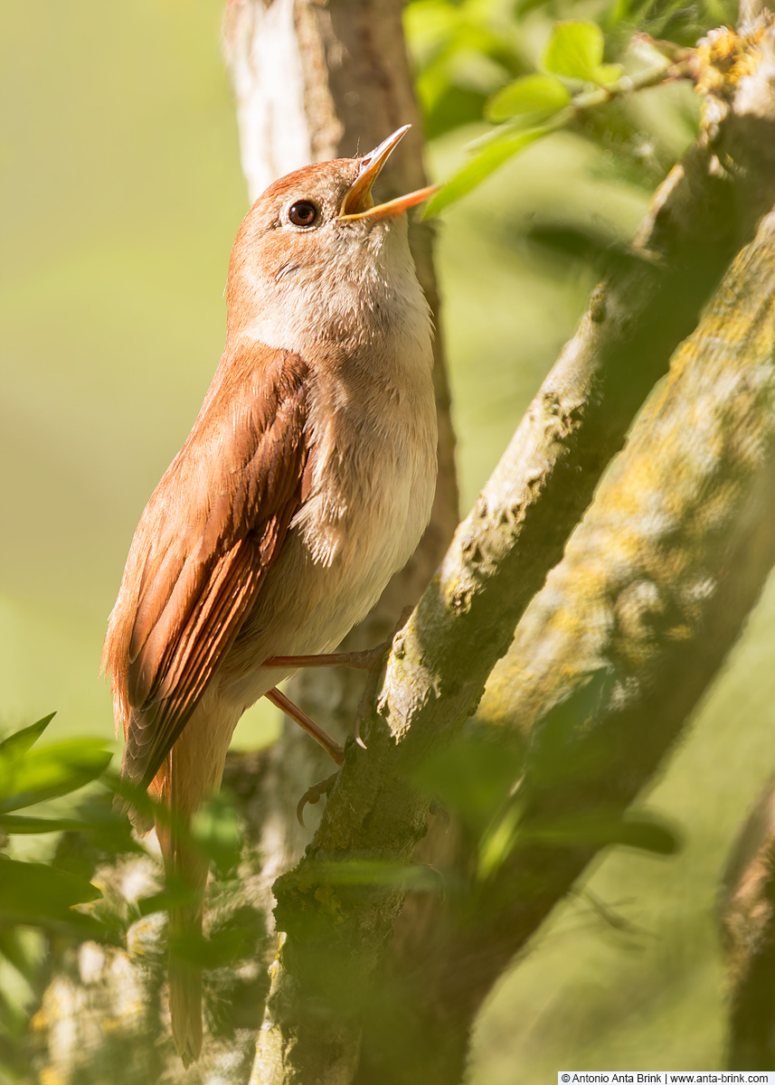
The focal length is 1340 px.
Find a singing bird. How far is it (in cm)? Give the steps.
Pixel: (279, 495)
Endpoints: (182, 1056), (396, 131)
Size in the image = √((396 - 182)² + (1056 - 131)²) = 949 px
Physical size ≈ 16.0 cm
Depth = focal length · physical size / size in the image = 1340 · 16.0 / 949 = 22.6 cm
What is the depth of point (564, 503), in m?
0.17
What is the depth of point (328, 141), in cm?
29.6
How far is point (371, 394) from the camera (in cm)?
22.6
